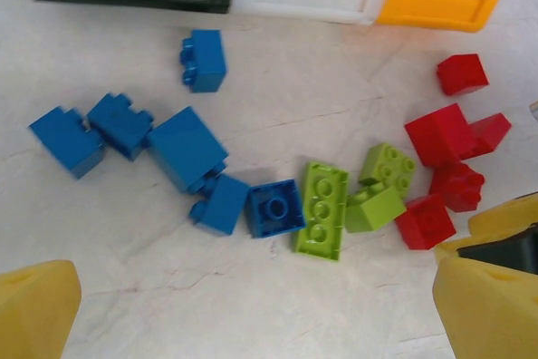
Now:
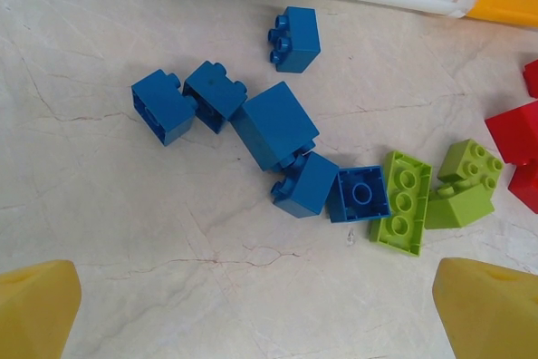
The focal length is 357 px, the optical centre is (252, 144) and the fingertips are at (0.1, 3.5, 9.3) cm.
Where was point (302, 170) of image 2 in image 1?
[212, 194]
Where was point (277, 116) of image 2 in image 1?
[183, 143]
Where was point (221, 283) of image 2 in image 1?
[143, 311]
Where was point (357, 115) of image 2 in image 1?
[275, 128]
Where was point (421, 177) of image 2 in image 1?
[340, 183]
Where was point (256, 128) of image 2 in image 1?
[164, 156]
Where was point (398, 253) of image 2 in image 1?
[320, 260]
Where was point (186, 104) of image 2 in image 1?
[87, 140]
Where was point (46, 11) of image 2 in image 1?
out of view
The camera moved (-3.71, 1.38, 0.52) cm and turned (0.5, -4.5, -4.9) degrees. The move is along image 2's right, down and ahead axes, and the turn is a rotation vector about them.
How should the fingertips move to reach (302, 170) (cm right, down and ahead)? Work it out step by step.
In image 1: (212, 194)
Lens distortion: small
Without the rotation = (212, 194) rotated by (-0.5, 4.5, 4.9) degrees = (236, 194)
Disparity in x = 236 - 302 = -66 px
Pixels from centre = 236 - 252 = -16 px
Depth = (focal length · move right - pixels from centre · move ahead) / disparity = (357 · (-3.71) - (-16) · 0.52) / (-66) = (-1324.47 - (-8.32)) / (-66) = -1316.15 / (-66) = 19.9 cm
Right of the camera = (x - centre x) · depth / focal length = (302 - 252) · 19.9 / 357 = 2.8 cm
Down from the camera = (y - centre y) · depth / focal length = (170 - 144) · 19.9 / 357 = 1.4 cm
Offset = (right, down, depth) - fingertips = (2.8, 1.4, 19.9) - (0.1, 3.5, 9.3) = (2.7, -2.1, 10.6) cm
Between the fingers? no
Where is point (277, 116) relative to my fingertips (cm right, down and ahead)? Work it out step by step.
In image 1: (183, 143)
Lens distortion: small
Without the rotation = (183, 143) rotated by (-0.5, 4.5, 4.9) degrees = (212, 141)
Disparity in x = 212 - 277 = -65 px
Pixels from centre = 212 - 252 = -40 px
Depth = (focal length · move right - pixels from centre · move ahead) / disparity = (357 · (-3.71) - (-40) · 0.52) / (-65) = (-1324.47 - (-20.8)) / (-65) = -1303.67 / (-65) = 20.1 cm
Right of the camera = (x - centre x) · depth / focal length = (277 - 252) · 20.1 / 357 = 1.4 cm
Down from the camera = (y - centre y) · depth / focal length = (116 - 144) · 20.1 / 357 = -1.6 cm
Offset = (right, down, depth) - fingertips = (1.4, -1.6, 20.1) - (0.1, 3.5, 9.3) = (1.3, -5.1, 10.8) cm
Between the fingers? no
